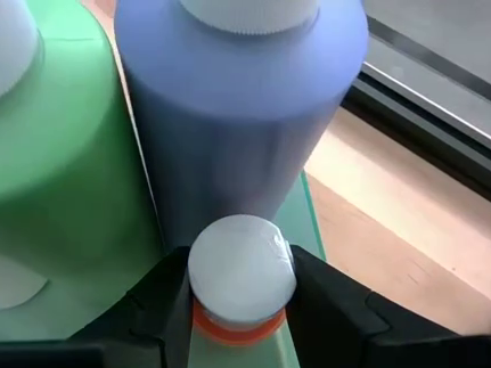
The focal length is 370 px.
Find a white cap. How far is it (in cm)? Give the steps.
Location: (236, 274)
Edge pixels: (228, 216), (254, 324)
Apparent span = √((254 - 228)² + (324 - 216)²) = 111 px
Actual span ≈ 2.5 cm
Distance = focal length × actual span / apparent span = 370 × 2.5 / 111 = 8.3 cm
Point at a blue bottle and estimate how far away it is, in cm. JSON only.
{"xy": [239, 114], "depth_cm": 5.9}
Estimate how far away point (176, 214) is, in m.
0.108
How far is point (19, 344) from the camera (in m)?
0.035
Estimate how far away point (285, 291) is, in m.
0.086
